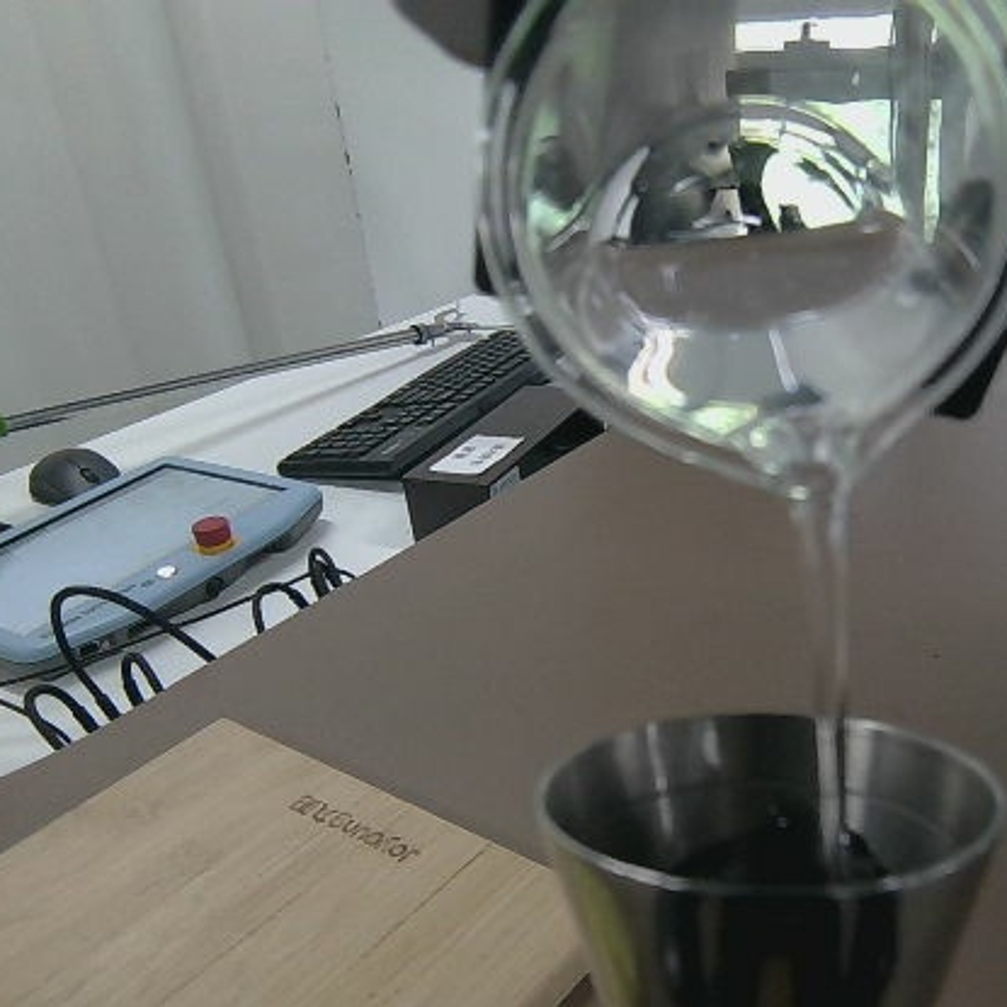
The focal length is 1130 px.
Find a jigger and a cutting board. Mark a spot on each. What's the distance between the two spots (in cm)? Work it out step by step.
Jigger: pixel (770, 959), depth ≈ 9.6 cm
Cutting board: pixel (246, 959), depth ≈ 40.2 cm
Gap across the image ≈ 18.9 cm
Depth gap = 40.2 − 9.6 = 30.6 cm
Total distance = √(gap across the image² + depth gap²) = √(18.9² + 30.6²) = 36.0 cm
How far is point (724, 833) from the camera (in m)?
0.13
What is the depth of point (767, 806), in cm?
13.2
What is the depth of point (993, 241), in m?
0.17
